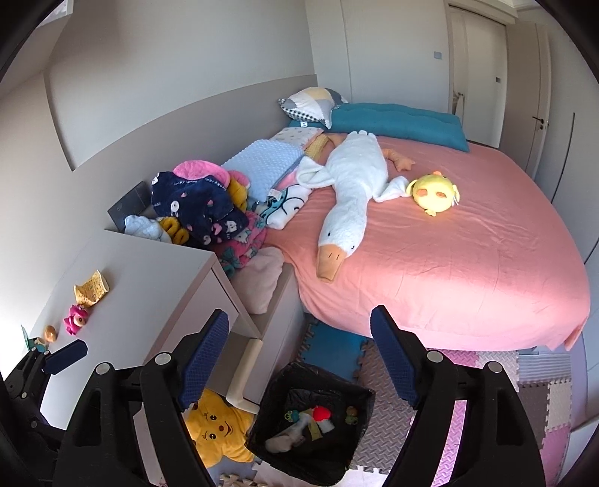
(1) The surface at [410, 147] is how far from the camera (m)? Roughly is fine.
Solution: About 1.28 m.
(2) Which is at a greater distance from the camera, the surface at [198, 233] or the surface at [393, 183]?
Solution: I'd go with the surface at [393, 183].
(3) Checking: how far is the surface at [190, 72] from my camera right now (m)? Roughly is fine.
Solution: The surface at [190, 72] sits about 0.67 m away.
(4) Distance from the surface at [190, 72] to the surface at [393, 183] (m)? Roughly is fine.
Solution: Roughly 1.00 m.
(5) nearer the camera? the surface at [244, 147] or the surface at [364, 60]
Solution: That would be the surface at [244, 147].
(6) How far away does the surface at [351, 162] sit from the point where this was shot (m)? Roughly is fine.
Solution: Roughly 0.86 m from the viewpoint.
